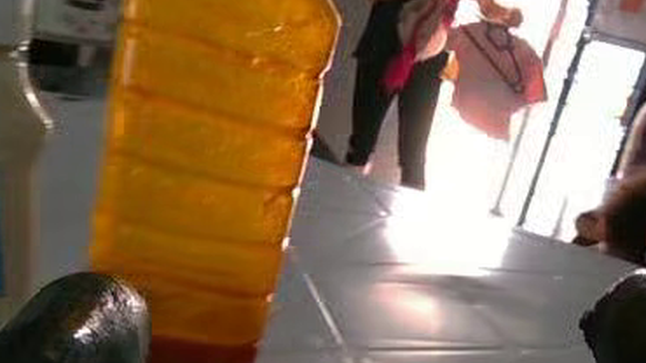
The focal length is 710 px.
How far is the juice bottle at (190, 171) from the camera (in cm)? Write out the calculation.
True span ≈ 5.5 cm
Opposite edges: (102, 157), (299, 189)
Span in the image = √((299 − 102)² + (189 − 157)²) = 200 px
Depth = focal length × true span ÷ span in the image = 710 × 5.5 ÷ 200 = 19.5 cm
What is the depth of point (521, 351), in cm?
41.1
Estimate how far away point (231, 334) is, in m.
0.211
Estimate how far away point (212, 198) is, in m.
0.196
